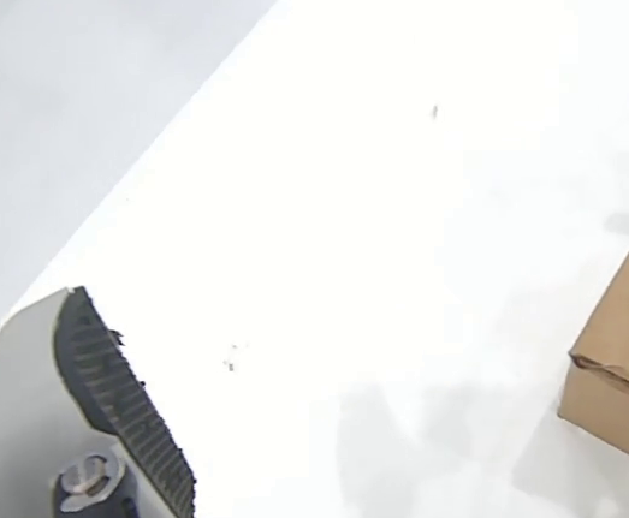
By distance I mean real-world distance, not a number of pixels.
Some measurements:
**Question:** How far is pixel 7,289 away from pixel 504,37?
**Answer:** 49.1 in

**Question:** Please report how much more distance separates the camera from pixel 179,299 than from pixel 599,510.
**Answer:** 4.5 in

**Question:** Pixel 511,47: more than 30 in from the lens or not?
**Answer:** no

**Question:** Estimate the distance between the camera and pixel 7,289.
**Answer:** 52.1 in

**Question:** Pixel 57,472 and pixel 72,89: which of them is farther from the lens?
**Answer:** pixel 72,89

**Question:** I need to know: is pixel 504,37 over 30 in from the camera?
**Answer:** no

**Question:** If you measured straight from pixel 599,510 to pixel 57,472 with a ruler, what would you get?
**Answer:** 8.1 in

